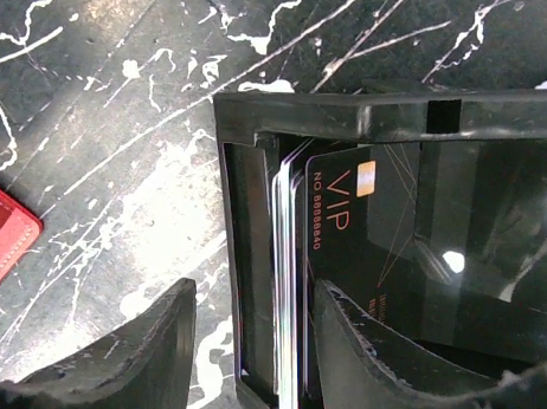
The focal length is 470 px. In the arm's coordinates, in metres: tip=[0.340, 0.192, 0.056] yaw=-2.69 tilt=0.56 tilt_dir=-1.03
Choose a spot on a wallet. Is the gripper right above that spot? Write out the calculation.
Wallet: pixel (11, 226)
Spot straight below the gripper: (257, 281)
Offset right in the image ≈ -0.107 m
Offset up in the image ≈ 0.007 m
Image right, in the arm's axes = (cos(yaw), sin(yaw)) = (cos(-2.69), sin(-2.69)) = (-0.900, -0.436)
Image up, in the arm's axes = (-sin(yaw), cos(yaw)) = (0.436, -0.900)
Move = offset right × image right + offset up × image up = -0.107 × (-0.900, -0.436) + 0.007 × (0.436, -0.900) = (0.099, 0.040) m
Goal = tip + move = (0.340, 0.192) + (0.099, 0.040) = (0.439, 0.232) m
Length of the move = √(0.099² + 0.040²) = 0.107 m
Lined up (within 0.02 m)? 0.107 ≥ 0.02, so no
